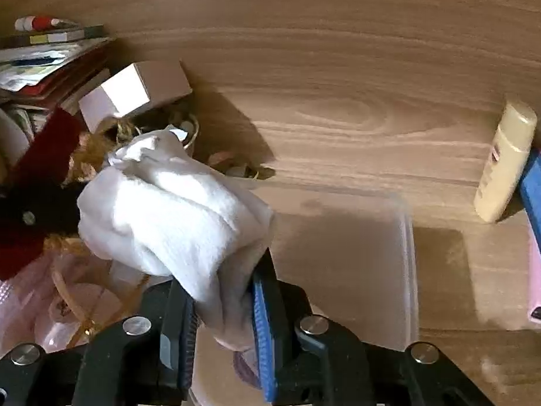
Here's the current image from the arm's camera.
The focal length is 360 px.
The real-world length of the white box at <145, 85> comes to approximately 9.4 cm.
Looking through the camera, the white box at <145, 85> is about 26.3 cm away.
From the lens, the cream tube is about 19.8 cm away.
